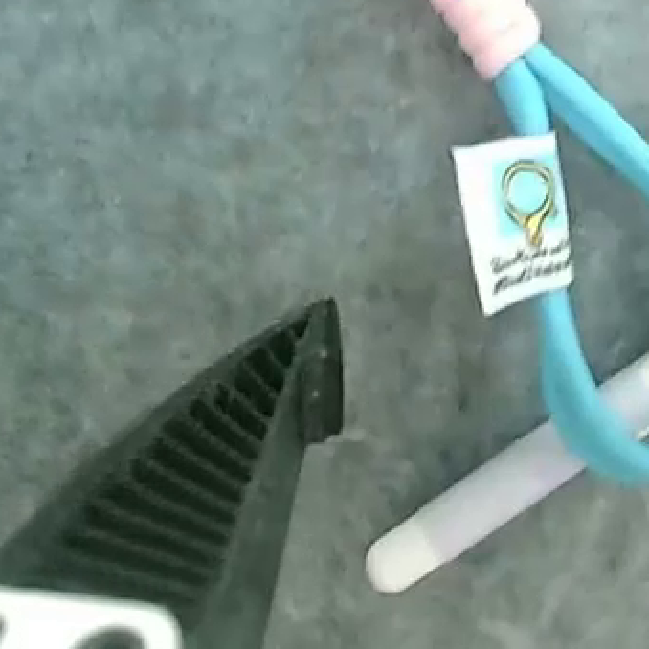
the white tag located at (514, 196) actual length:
0.029 m
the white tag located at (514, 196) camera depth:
0.155 m
